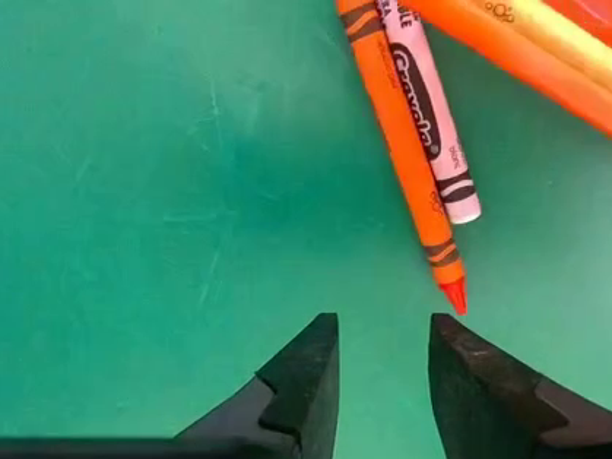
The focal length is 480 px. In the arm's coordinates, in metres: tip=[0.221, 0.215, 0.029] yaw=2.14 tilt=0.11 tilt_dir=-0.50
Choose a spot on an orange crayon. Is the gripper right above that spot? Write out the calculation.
Orange crayon: pixel (453, 285)
Where the gripper would land: (395, 278)
Error right in the image: about 0.017 m
Error up in the image: about 0.000 m
Image right, in the arm's axes = (cos(yaw), sin(yaw)) = (cos(2.14), sin(2.14)) = (-0.539, 0.842)
Image up, in the arm's axes = (-sin(yaw), cos(yaw)) = (-0.842, -0.539)
Move = error right * image right + error up * image up = 0.017 * (-0.539, 0.842) + 0.000 * (-0.842, -0.539) = (-0.009, 0.014) m
New position = tip + move = (0.221, 0.215) + (-0.009, 0.014) = (0.212, 0.229) m
Distance to move = sqrt((-0.009)^2 + 0.014^2) = 0.017 m
Lined up (within 0.02 m)? 0.017 < 0.02, so yes
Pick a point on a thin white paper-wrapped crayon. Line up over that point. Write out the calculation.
Thin white paper-wrapped crayon: pixel (411, 48)
Where the gripper would land: (395, 278)
Error right in the image: about 0.002 m
Error up in the image: about 0.062 m
Image right, in the arm's axes = (cos(yaw), sin(yaw)) = (cos(2.14), sin(2.14)) = (-0.539, 0.842)
Image up, in the arm's axes = (-sin(yaw), cos(yaw)) = (-0.842, -0.539)
Move = error right * image right + error up * image up = 0.002 * (-0.539, 0.842) + 0.062 * (-0.842, -0.539) = (-0.053, -0.032) m
New position = tip + move = (0.221, 0.215) + (-0.053, -0.032) = (0.168, 0.183) m
Distance to move = sqrt((-0.053)^2 + (-0.032)^2) = 0.062 m
Lined up before the move (within 0.02 m)? 0.062 >= 0.02, so no
